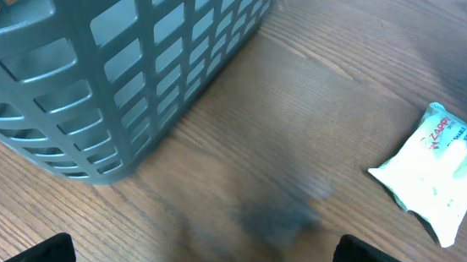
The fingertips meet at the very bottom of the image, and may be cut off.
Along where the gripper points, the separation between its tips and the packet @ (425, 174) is 14 cm.
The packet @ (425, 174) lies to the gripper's right.
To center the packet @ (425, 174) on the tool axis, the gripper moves 20 cm right and 5 cm down.
